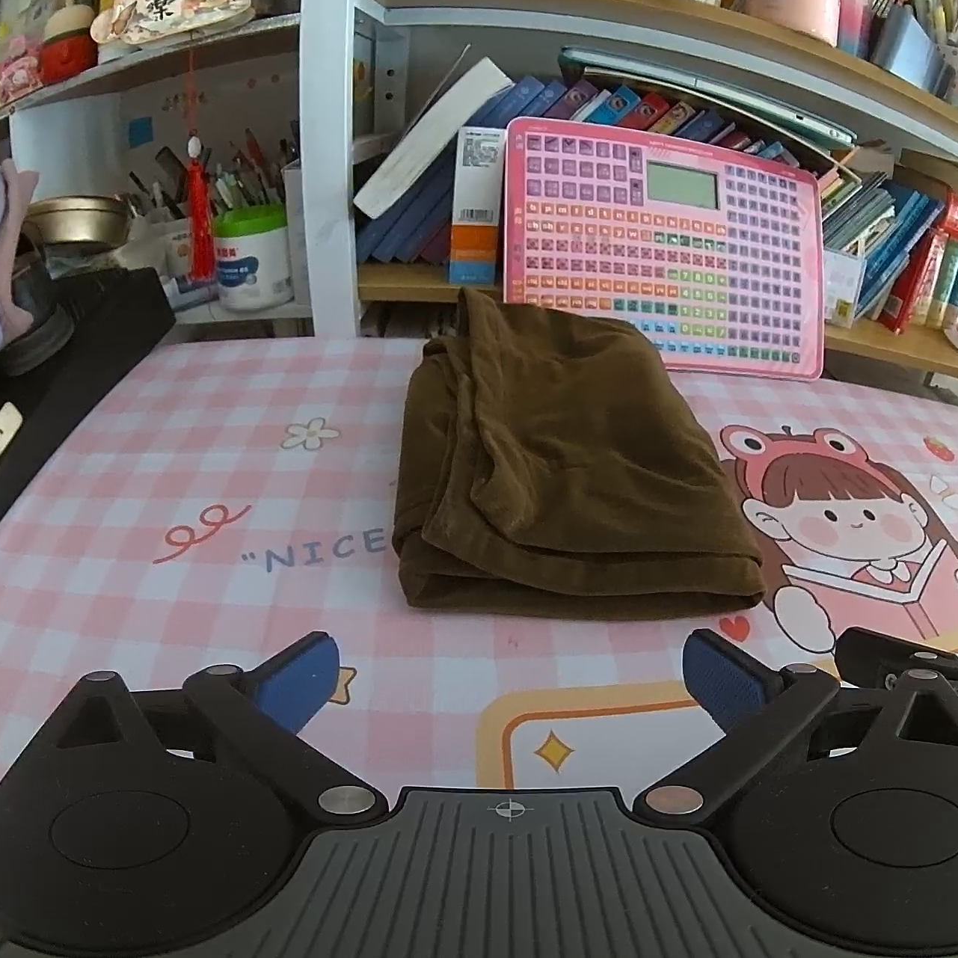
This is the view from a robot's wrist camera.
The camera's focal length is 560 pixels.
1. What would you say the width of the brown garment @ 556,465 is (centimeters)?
15.7
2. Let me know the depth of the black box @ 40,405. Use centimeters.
29.8
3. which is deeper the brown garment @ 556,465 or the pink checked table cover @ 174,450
pink checked table cover
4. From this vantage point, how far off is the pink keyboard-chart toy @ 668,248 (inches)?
16.9
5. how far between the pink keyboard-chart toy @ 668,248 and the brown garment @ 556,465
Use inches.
10.8
